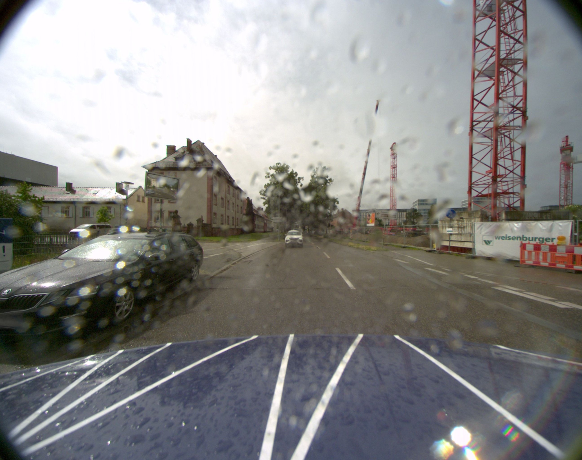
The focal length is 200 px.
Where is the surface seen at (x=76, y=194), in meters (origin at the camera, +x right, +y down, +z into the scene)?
(-38.51, -6.74, 36.55)

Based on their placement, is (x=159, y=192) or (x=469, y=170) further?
(x=159, y=192)

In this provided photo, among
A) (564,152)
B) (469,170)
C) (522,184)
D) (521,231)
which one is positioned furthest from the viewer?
(564,152)

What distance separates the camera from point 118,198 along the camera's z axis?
1397 inches

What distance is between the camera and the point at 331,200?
4095cm

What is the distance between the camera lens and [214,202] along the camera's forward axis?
36419 millimetres

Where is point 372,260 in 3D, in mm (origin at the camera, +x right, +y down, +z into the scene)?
(4348, 1547, 11045)

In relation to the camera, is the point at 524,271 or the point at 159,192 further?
the point at 159,192

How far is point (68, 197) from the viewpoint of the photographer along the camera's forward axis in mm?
35706

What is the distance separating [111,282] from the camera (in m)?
3.37

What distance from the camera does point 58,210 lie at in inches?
1378

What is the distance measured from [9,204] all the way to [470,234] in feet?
75.4

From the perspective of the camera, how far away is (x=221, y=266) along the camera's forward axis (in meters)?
9.38

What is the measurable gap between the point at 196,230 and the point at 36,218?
26921mm

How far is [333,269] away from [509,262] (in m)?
9.59

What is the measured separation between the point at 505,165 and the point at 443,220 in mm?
5314

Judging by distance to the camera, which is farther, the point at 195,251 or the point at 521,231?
the point at 521,231

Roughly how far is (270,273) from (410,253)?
11.5 m

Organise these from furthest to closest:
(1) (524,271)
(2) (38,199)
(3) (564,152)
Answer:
1. (3) (564,152)
2. (2) (38,199)
3. (1) (524,271)

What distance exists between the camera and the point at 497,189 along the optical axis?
1541cm

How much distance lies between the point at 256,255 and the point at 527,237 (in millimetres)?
13300

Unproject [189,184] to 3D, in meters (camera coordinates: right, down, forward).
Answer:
(-17.30, -8.09, 34.43)

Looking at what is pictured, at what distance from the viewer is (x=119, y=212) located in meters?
34.7
